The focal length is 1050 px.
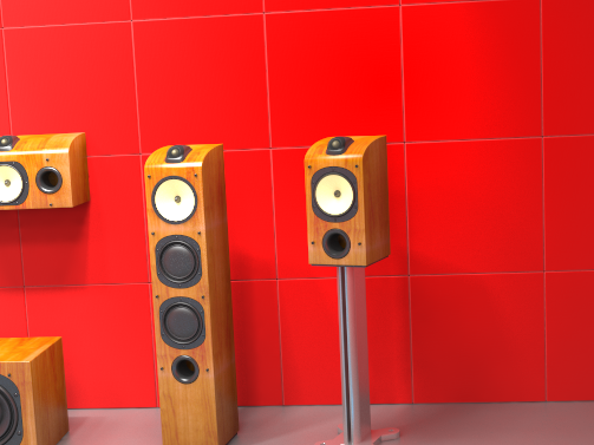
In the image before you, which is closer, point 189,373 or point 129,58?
point 189,373

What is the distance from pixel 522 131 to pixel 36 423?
2009 millimetres

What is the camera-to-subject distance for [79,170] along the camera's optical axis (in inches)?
153

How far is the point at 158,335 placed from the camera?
3.53 meters

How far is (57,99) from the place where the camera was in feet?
13.1

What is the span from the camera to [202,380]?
3.51 m

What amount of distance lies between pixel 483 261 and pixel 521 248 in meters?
0.15

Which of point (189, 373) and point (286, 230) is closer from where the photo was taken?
point (189, 373)

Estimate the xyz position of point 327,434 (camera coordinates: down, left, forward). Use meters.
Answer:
(0.75, -0.11, 3.70)

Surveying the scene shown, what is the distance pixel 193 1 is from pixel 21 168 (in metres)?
0.88

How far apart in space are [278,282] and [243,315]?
0.19 m

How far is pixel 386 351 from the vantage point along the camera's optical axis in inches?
157

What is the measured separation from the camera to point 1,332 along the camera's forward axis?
4120 millimetres

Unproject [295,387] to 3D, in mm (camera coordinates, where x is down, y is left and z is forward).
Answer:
(640, 5, 4048)

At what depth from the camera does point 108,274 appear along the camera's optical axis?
13.3 feet

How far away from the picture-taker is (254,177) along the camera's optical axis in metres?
3.95

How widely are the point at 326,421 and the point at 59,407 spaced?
97 cm

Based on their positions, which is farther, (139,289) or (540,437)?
(139,289)

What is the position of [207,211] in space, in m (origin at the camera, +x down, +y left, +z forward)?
(-0.04, 0.30, 3.46)

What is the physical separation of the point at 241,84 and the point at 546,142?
1.14 m

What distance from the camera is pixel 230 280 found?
4013 mm
